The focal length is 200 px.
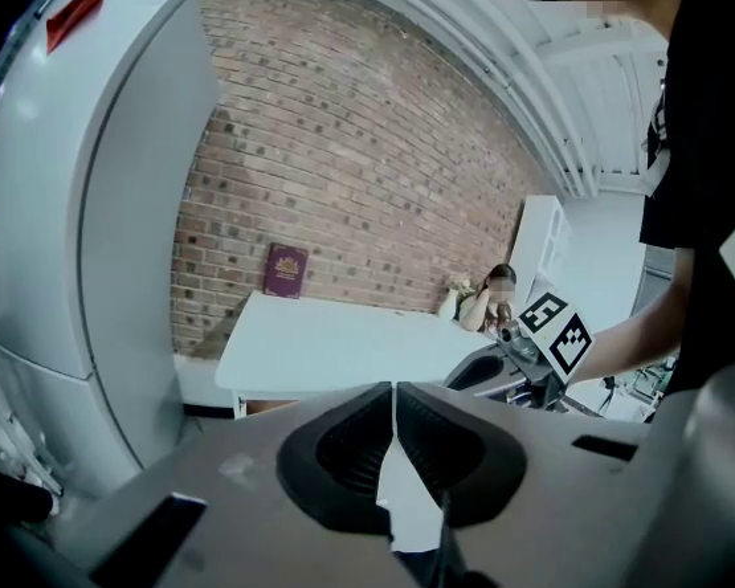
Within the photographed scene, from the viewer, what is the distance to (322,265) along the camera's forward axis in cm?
89.4

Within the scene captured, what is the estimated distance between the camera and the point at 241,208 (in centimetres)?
69.3

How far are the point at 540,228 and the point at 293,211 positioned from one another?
5.775ft

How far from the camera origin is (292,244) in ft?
2.68

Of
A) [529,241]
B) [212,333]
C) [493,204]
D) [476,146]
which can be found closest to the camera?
[212,333]

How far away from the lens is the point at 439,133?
825 mm

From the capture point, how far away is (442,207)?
3.263 feet

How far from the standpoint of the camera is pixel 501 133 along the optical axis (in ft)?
3.06

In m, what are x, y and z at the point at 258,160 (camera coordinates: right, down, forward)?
(-0.435, -0.509, 0.647)

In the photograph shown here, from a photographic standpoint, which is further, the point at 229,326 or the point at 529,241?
the point at 529,241

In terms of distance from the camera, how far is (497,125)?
35.49 inches

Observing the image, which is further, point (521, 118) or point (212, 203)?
point (521, 118)

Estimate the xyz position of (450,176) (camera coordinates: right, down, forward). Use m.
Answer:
(0.452, -0.652, 0.942)

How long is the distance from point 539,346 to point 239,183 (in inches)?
38.22

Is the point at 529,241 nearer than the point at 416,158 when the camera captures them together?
No

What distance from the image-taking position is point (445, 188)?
0.96 meters

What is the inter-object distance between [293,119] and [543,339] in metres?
1.00

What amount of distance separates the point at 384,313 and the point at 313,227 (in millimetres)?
539

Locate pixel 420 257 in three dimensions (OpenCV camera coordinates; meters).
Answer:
(0.291, -0.201, 1.061)

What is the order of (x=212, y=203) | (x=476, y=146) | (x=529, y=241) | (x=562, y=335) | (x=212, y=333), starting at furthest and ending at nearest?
(x=529, y=241), (x=476, y=146), (x=212, y=333), (x=212, y=203), (x=562, y=335)

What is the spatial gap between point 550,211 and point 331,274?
1.75m

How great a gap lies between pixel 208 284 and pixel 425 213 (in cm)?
107.8

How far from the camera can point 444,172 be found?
921 mm
